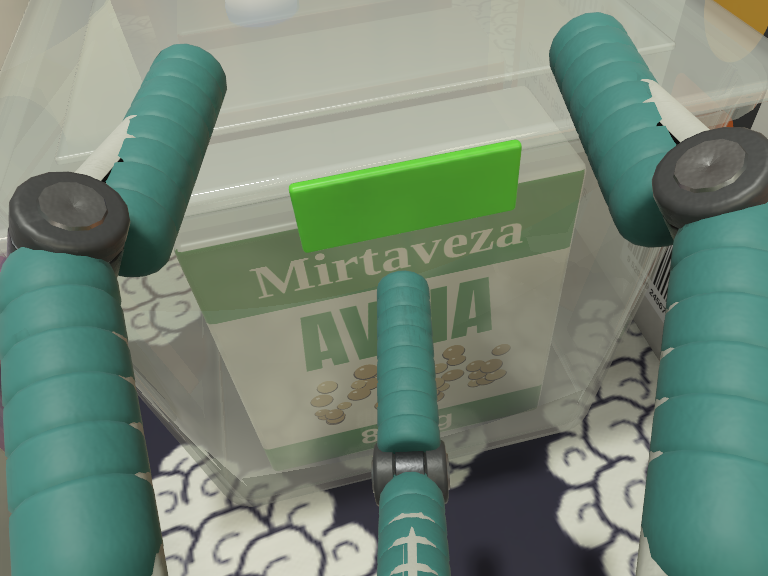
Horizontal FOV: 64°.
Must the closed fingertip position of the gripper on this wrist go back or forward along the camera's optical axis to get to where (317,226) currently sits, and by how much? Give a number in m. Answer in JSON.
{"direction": "forward", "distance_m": 0.059}

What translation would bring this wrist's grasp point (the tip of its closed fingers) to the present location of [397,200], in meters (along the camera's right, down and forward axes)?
(0.002, -0.004, 0.059)

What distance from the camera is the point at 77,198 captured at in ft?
0.260

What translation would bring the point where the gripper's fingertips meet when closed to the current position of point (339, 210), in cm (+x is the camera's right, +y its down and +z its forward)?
(-1.5, 0.0, 5.7)

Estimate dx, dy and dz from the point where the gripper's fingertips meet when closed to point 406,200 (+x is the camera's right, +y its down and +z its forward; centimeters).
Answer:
(0.5, -0.4, 6.0)

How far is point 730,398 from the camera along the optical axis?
2.37 inches

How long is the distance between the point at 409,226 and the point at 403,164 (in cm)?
2.3

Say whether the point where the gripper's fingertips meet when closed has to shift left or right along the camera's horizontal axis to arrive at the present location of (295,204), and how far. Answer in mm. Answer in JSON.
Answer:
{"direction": "left", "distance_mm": 28}

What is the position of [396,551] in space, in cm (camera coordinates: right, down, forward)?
(0.2, 4.9, 11.4)

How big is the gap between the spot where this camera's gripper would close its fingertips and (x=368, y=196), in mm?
56

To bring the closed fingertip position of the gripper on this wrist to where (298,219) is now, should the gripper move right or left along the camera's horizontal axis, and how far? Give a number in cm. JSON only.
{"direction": "left", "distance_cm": 2.7}

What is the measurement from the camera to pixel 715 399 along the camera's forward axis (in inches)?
2.39

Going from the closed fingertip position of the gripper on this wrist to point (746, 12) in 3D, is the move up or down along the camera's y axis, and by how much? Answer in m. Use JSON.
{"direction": "up", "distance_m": 0.099}

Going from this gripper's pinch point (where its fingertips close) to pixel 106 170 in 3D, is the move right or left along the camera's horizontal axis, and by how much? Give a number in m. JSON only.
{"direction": "left", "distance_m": 0.041}

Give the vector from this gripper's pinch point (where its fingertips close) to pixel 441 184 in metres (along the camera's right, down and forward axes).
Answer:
(0.015, -0.008, 0.058)

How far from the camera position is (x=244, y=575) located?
0.340 meters

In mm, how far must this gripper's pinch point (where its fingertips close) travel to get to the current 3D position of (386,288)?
38

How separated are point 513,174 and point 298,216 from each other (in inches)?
2.62

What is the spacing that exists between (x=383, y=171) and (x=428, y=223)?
1.03 inches

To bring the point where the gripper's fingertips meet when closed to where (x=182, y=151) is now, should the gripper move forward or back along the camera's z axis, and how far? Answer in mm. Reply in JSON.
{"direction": "back", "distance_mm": 31}
